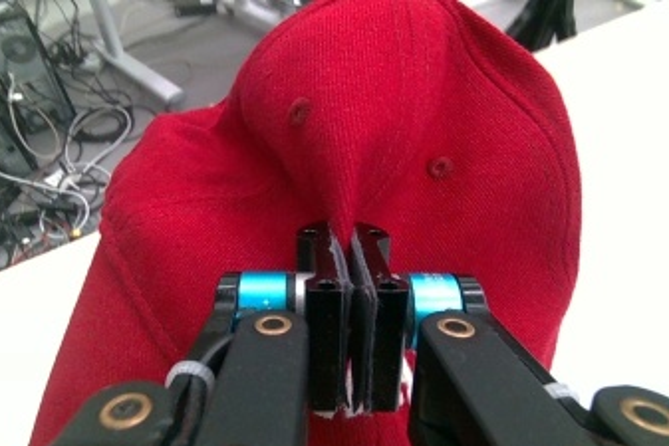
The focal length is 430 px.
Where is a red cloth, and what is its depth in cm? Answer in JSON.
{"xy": [386, 123], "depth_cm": 12.5}
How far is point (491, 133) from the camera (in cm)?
13.5
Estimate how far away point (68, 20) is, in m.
1.680
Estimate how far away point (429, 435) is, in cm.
7.3
